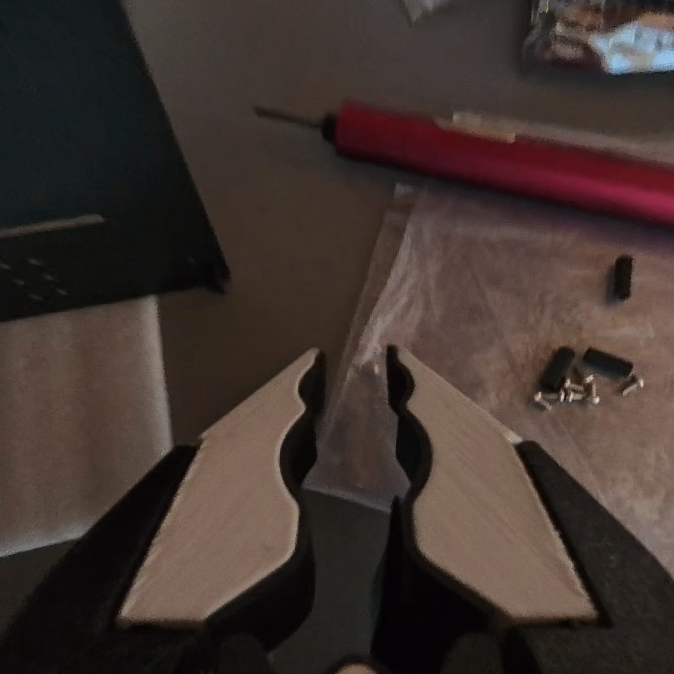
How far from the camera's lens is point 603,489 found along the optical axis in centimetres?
14.4

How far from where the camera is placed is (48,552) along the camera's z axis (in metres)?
0.160

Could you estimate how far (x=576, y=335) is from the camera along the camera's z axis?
0.165 metres

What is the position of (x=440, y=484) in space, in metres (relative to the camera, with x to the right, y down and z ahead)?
(0.020, 0.028, 0.080)

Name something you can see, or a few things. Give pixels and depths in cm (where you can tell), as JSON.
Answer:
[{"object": "clear plastic bag", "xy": [643, 444]}, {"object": "red electric screwdriver", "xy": [560, 169], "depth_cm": 17.3}]

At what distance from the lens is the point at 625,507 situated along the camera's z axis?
0.463 feet

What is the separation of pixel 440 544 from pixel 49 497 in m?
0.157

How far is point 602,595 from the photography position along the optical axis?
0.059 m

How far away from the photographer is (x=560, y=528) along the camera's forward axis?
0.228ft

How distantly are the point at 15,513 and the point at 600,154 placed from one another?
0.250 m

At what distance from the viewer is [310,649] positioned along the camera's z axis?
138 millimetres

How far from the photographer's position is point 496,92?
0.210m

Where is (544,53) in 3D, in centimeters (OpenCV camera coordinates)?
(8.7, -11.4, 20.3)
